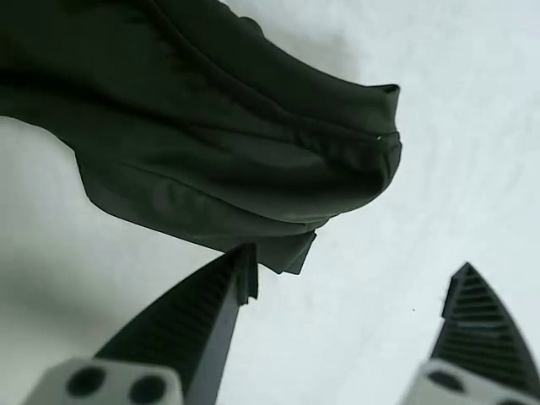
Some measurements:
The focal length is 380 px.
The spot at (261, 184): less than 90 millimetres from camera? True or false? false
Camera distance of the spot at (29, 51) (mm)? 159 millimetres
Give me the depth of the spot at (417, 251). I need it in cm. 19.4 centimetres
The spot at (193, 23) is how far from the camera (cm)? 15.5 centimetres
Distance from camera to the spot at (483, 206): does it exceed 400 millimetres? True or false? false
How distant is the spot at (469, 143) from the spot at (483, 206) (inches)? 1.3 inches
